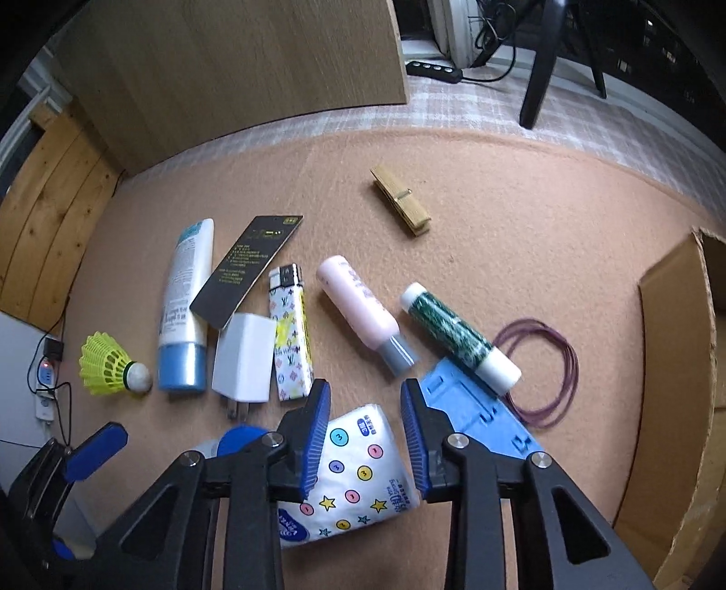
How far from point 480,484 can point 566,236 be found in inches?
6.04

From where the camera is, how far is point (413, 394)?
0.342 ft

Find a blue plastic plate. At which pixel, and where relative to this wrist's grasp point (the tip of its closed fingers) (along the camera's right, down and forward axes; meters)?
[477, 413], offset (0.052, 0.010, -0.010)

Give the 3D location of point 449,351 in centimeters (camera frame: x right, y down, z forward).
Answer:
(4.3, 1.8, 13.6)

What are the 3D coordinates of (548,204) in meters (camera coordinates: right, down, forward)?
(0.121, -0.073, 0.144)

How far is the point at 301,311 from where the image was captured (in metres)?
0.156

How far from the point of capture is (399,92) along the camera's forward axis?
19.8cm

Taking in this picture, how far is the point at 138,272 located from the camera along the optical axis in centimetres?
23.9

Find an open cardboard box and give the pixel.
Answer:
(681, 363)

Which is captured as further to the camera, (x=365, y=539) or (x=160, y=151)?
(x=160, y=151)

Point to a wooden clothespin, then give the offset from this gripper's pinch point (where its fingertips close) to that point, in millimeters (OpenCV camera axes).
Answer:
(399,199), offset (20, -106, 29)

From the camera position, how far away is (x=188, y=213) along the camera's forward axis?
23.8 cm

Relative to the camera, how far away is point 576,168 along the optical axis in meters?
0.145

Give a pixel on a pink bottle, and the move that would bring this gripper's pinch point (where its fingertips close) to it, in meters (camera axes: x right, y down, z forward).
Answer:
(358,312), offset (-0.004, -0.038, 0.007)

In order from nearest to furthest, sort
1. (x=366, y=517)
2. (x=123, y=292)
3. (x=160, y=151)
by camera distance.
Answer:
(x=366, y=517) → (x=123, y=292) → (x=160, y=151)

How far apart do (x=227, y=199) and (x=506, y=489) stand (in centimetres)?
28.1

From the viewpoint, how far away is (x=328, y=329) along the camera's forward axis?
0.157 meters

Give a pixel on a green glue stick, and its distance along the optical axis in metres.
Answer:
[458, 336], 0.123 metres

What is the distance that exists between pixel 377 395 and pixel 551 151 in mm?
220

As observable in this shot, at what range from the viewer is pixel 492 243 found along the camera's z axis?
147 mm

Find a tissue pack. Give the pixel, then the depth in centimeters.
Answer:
(351,472), 9.9 centimeters

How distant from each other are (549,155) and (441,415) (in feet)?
0.670
